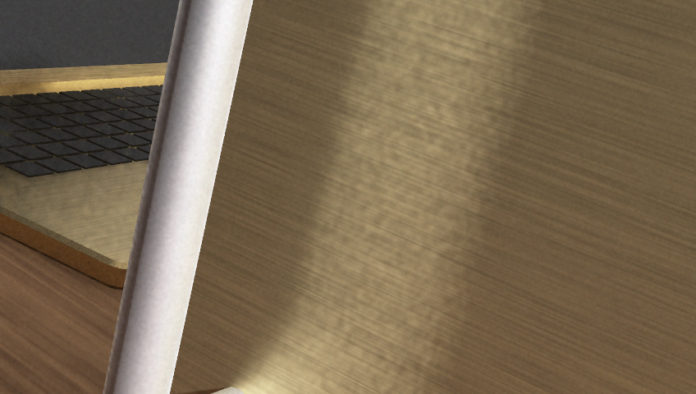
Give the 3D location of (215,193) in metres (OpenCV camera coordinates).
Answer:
(-0.025, -0.001, 0.230)

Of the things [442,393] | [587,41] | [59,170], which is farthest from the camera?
[59,170]

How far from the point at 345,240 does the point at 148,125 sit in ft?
1.656

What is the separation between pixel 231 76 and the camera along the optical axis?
0.187 meters

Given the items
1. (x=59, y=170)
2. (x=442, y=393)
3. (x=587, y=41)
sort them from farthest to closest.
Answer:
(x=59, y=170)
(x=442, y=393)
(x=587, y=41)

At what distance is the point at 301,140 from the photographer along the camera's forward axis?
0.217 m

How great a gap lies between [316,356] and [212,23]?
6.9cm

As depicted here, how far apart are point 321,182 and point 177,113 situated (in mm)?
38

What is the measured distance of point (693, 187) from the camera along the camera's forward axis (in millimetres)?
179

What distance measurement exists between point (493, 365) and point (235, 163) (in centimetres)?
6.2

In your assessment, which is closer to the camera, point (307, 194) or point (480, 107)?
point (480, 107)

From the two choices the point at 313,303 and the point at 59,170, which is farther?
the point at 59,170

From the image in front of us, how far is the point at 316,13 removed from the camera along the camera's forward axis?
0.698ft

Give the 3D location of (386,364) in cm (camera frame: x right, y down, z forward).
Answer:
(0.7, 2.9, 21.3)

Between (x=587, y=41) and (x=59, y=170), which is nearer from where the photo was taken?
(x=587, y=41)

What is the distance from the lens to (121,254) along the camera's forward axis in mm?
501

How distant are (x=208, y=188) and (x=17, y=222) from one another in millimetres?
343

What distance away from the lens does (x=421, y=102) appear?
203 mm

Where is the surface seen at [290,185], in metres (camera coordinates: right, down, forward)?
(-0.011, -0.002, 0.220)

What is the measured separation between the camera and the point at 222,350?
23.3cm

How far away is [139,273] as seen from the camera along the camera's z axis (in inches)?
7.65

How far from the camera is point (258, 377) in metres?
0.229

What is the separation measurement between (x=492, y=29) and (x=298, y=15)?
0.038 metres
